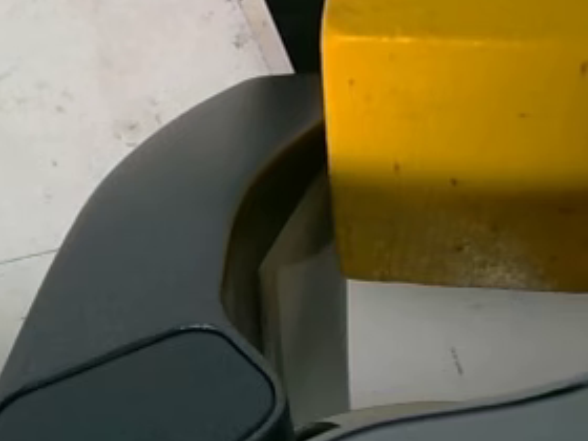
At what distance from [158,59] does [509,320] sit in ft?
0.390

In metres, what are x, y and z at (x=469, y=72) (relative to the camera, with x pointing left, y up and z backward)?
(-0.018, 0.015, -0.083)

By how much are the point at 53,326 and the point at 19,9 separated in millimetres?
115

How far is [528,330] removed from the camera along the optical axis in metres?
0.229

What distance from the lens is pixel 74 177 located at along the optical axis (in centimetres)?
20.4

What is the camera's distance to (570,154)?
0.088 meters

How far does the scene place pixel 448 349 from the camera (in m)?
0.236

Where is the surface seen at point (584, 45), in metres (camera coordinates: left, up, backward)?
(-0.029, 0.017, -0.079)

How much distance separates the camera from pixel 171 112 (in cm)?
18.9

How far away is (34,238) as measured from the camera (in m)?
0.218

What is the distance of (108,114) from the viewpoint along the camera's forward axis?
19.1 cm

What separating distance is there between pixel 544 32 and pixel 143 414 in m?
0.052

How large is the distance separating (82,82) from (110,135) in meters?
0.015

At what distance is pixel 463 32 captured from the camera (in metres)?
0.081

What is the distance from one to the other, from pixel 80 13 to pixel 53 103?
2.5 centimetres

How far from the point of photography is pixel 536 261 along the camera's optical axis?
9.9 cm

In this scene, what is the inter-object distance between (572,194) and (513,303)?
0.450 ft

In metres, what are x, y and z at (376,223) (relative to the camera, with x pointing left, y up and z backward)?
(-0.010, 0.000, -0.099)
